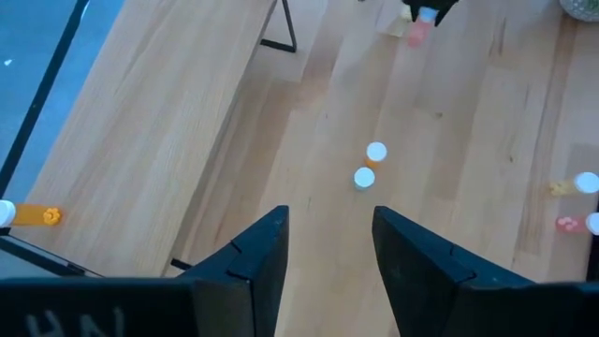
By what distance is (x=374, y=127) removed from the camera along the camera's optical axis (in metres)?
0.488

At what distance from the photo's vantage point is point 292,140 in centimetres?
49.8

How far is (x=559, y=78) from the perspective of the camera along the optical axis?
1.545 feet

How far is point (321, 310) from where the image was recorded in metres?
0.444

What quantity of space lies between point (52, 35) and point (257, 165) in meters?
1.797

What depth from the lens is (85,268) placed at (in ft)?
1.106

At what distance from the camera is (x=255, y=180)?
0.491m

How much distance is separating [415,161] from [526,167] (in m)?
0.164

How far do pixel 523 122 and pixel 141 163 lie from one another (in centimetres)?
54.7

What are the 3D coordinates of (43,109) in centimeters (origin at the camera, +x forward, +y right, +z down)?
(151.7, -130.8, -31.4)

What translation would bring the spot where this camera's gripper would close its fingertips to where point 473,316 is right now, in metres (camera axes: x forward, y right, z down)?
(-0.058, 0.019, 0.006)

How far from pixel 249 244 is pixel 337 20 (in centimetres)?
54.3

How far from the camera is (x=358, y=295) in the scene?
442 mm

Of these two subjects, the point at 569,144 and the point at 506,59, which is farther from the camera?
the point at 506,59

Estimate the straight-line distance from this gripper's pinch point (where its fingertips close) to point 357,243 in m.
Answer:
0.366

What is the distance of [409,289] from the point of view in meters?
0.075

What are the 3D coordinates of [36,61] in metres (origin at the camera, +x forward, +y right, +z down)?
(1.571, -1.387, -0.575)

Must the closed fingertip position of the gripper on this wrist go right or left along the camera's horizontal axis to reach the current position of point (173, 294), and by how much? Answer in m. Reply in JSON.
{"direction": "left", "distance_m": 0.025}

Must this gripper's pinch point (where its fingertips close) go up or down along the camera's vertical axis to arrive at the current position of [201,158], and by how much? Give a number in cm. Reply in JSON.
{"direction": "up", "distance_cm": 3.4}

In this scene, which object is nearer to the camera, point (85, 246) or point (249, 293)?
point (249, 293)

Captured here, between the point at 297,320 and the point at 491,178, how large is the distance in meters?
0.361

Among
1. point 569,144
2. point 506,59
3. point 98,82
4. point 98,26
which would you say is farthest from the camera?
point 98,26

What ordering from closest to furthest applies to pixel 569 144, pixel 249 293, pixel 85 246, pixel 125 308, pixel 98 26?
pixel 125 308, pixel 249 293, pixel 85 246, pixel 569 144, pixel 98 26

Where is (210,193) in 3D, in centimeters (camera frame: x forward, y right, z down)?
(49.5, -15.0, 3.6)

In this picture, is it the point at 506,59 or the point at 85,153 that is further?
the point at 506,59

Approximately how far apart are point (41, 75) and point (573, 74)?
82.86 inches

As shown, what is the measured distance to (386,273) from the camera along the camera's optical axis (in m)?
0.091
